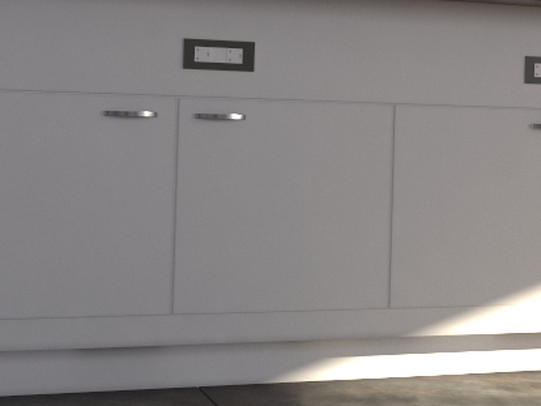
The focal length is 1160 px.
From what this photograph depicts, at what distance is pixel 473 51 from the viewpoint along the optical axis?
9.04 ft

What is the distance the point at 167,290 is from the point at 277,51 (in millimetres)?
589

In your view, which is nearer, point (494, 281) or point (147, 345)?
point (147, 345)

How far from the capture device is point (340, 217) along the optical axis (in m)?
2.69

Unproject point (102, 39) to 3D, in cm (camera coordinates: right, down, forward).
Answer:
(-36, -35, 251)

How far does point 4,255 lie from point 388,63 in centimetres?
97

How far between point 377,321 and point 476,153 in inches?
18.5

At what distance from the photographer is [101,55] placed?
2.51 meters

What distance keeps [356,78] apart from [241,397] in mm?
766

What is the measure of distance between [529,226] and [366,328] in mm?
485

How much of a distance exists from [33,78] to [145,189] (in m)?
0.34

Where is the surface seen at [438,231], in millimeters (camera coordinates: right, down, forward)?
(402, 68, 2763)

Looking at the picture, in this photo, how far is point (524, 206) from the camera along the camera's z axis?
2.82 meters

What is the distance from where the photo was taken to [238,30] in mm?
2591

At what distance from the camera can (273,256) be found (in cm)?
265

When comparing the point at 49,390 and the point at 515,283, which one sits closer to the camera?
the point at 49,390

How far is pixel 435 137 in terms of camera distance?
9.00ft

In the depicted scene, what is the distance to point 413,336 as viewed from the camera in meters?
2.77

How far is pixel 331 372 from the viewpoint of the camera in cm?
277

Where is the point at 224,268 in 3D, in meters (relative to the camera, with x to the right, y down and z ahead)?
(-0.10, 0.14, 2.62)

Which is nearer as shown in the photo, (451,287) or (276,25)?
(276,25)
